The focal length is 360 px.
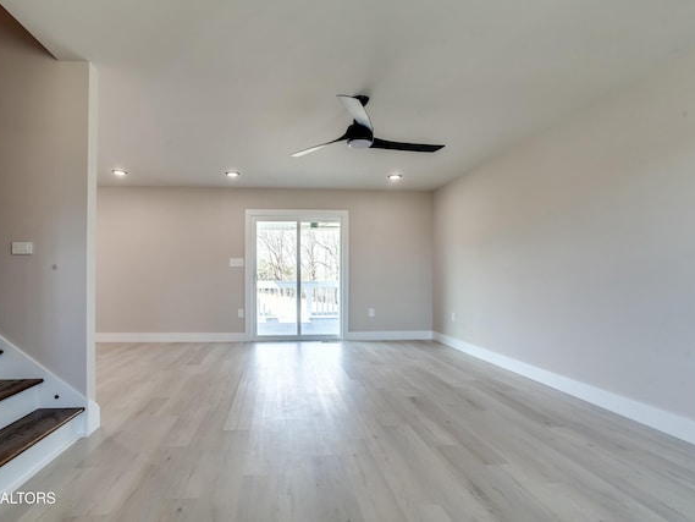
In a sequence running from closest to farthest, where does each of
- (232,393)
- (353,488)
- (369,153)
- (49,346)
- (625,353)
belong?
(353,488), (49,346), (625,353), (232,393), (369,153)

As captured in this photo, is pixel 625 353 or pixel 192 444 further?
pixel 625 353

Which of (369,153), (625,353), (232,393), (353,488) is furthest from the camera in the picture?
(369,153)

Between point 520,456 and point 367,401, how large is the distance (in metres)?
1.21

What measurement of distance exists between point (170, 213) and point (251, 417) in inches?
155

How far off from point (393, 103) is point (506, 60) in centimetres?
83

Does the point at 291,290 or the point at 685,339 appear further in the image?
the point at 291,290

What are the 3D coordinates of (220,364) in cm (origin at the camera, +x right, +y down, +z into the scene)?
(-146, 119, 409)

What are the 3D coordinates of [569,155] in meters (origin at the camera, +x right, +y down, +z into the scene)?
(1.88, -0.89, 3.15)

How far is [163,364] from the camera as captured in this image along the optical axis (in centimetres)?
405

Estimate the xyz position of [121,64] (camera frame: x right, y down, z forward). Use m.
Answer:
(-1.42, -1.23, 2.23)

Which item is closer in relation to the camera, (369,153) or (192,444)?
(192,444)

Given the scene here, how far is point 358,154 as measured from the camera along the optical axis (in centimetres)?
396

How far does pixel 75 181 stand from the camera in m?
2.19

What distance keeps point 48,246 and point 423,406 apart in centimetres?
281

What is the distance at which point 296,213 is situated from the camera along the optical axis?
5632mm

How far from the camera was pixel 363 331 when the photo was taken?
571 cm

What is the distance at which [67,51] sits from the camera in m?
2.10

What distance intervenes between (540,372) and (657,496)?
1810 millimetres

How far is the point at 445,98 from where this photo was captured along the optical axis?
2743 millimetres

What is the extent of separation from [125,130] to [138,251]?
8.60 ft

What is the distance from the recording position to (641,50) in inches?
86.1

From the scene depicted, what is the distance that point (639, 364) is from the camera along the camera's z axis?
257 cm
